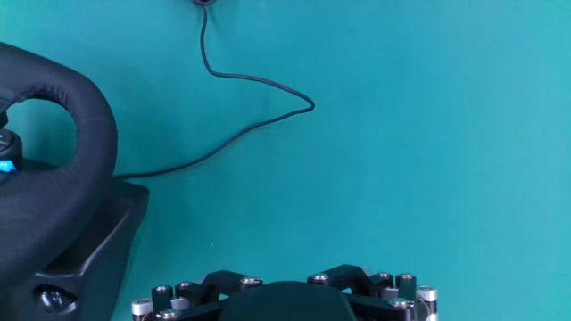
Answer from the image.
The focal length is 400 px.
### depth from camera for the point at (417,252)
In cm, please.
About 44.8cm

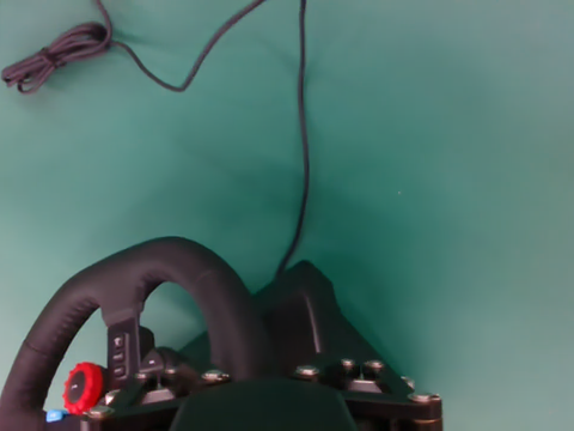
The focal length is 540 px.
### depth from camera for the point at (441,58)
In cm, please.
About 38.7cm

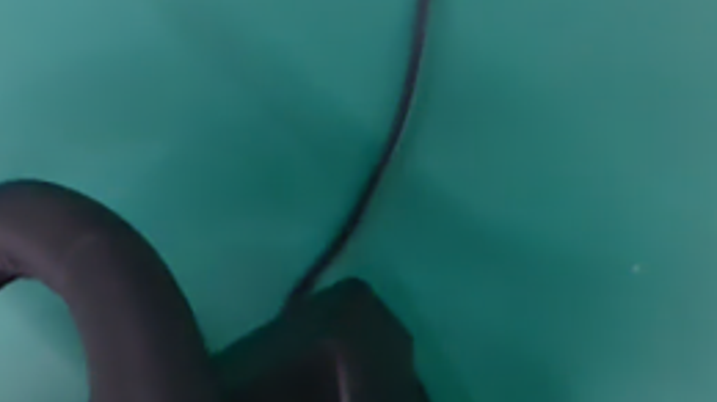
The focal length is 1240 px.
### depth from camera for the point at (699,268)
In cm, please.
About 41.7cm

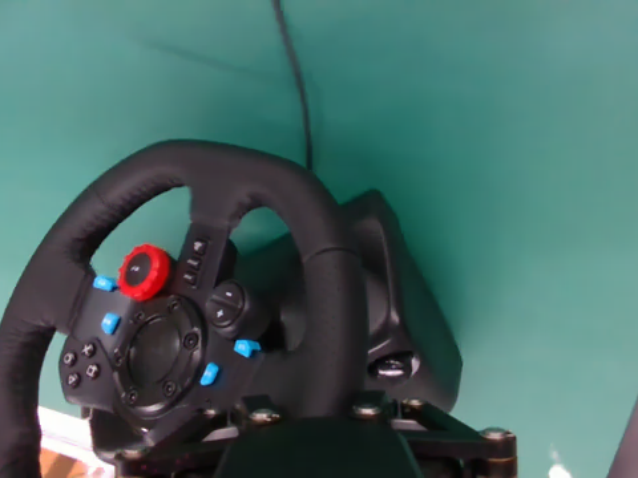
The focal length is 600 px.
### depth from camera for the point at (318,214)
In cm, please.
About 29.3cm

